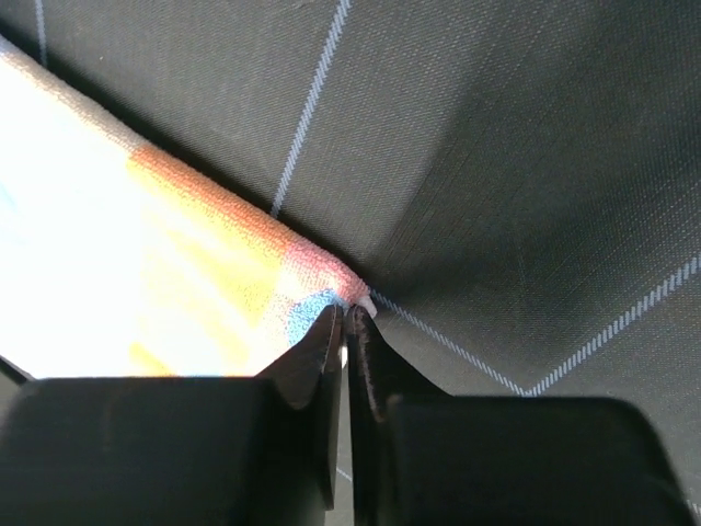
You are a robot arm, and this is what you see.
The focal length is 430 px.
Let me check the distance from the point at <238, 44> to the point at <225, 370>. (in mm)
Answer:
135 mm
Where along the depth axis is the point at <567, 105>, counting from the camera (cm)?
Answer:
9.5 cm
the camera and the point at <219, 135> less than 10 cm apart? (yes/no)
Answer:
no
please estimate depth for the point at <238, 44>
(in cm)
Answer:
12.3 cm
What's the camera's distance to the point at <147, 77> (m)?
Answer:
0.143 m
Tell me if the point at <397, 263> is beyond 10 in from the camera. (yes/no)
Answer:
no
